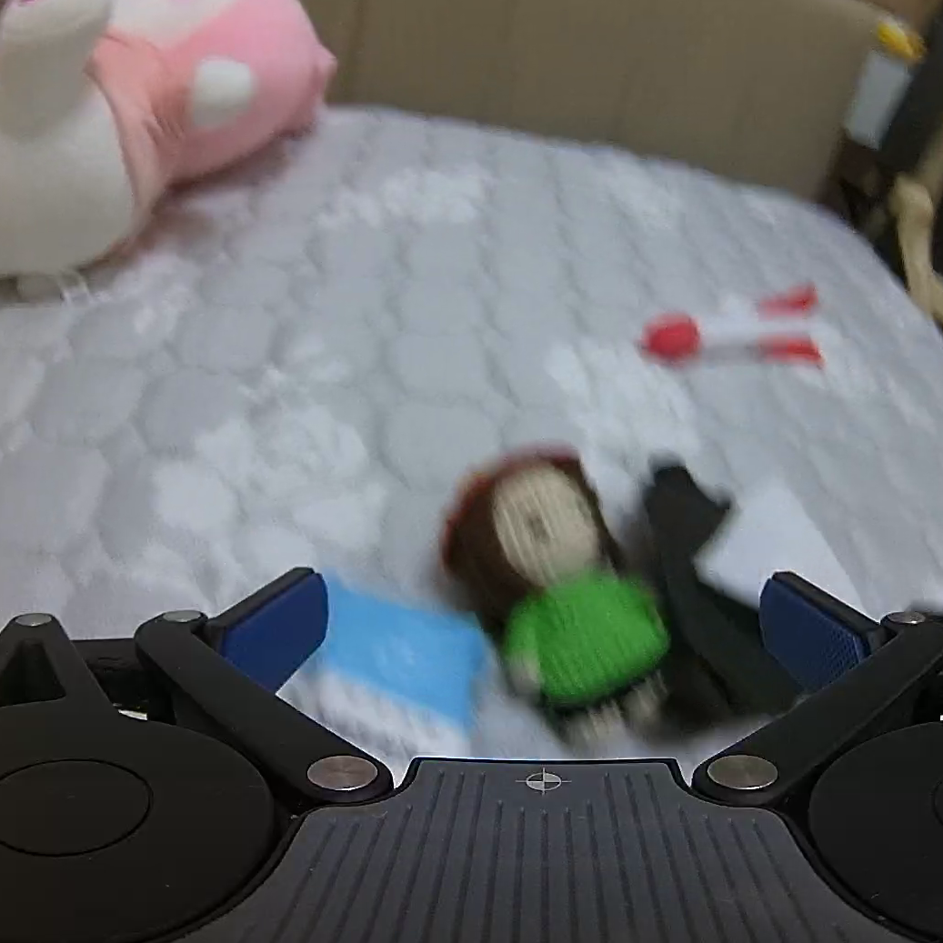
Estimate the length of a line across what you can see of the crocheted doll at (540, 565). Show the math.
True size ≈ 12.4 cm
Opposite edges: (488, 469), (626, 722)
Size in the image = √((626 − 488)² + (722 − 469)²) = 288 px
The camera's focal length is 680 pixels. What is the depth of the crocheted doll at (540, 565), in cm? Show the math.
Distance = focal length × true size / size in the image = 680 × 12.4 / 288 = 29.3 cm
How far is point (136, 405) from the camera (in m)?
0.340
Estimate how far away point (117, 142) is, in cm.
35.5
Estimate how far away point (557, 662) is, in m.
0.263
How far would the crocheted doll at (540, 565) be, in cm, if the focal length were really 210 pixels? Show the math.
Distance = focal length × true size / size in the image = 210 × 12.4 / 288 = 9.0 cm
